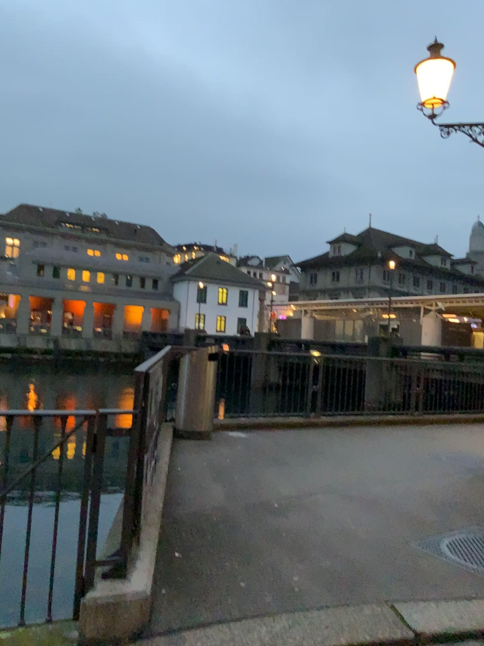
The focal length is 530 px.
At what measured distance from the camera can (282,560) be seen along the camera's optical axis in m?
3.26

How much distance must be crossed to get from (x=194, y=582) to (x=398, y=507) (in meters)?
2.07

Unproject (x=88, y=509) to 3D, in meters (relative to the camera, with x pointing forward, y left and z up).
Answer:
(2.51, 0.72, -0.91)

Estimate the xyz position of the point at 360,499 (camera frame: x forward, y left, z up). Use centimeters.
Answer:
(443, -99, -152)

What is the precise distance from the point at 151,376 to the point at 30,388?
1.88 feet

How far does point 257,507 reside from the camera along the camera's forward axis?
4094 mm

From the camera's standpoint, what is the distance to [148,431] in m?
2.76

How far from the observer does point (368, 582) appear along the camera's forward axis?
3.05 m

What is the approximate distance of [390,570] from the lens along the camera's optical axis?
323cm

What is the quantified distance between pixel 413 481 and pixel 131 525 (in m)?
3.07

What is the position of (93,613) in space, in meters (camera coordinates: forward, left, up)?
(2.42, 0.67, -1.34)

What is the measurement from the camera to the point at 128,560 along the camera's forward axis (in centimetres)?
271

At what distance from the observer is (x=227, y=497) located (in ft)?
14.1

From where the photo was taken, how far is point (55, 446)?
246cm

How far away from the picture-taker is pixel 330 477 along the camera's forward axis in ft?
16.3
